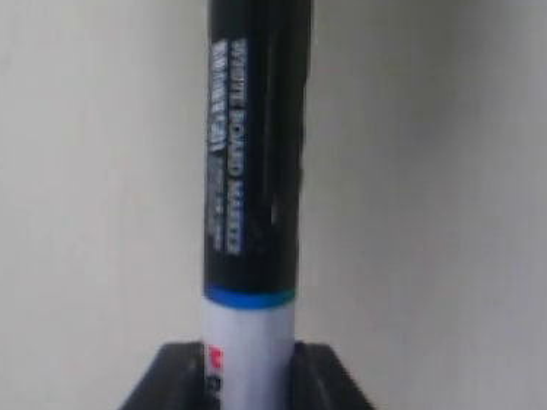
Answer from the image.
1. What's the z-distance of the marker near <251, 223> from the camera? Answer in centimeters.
9.2
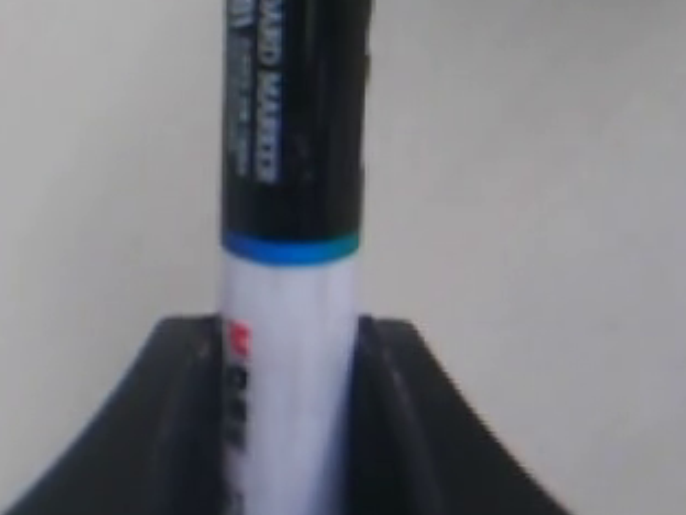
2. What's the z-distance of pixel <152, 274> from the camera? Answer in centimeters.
18.6
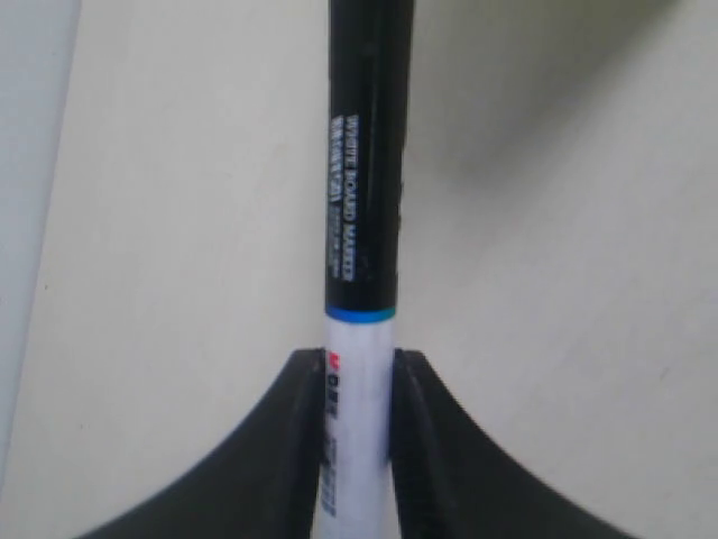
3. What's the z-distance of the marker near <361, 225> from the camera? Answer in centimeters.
9.2
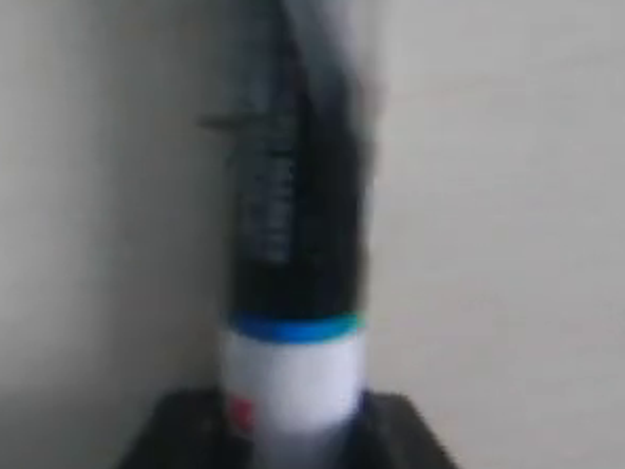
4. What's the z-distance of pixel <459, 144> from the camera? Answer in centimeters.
11.4
